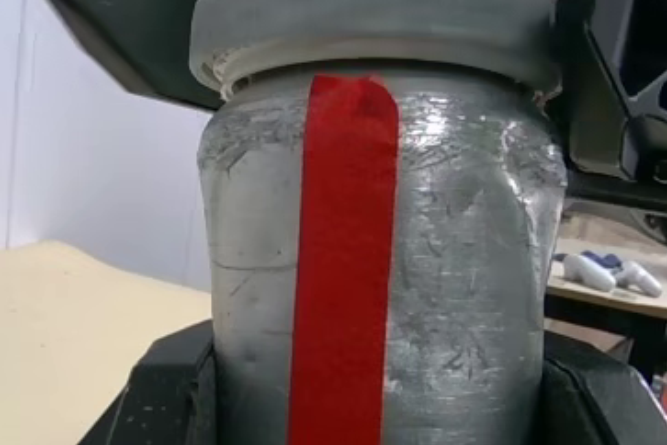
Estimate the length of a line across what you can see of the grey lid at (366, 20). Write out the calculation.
Real size ≈ 4.1 cm
Opposite edges: (193, 23), (549, 17)
Size in pixels = √((549 − 193)² + (23 − 17)²) = 356 px
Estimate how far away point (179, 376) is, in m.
0.08
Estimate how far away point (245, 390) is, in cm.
7.8
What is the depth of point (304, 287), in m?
0.07
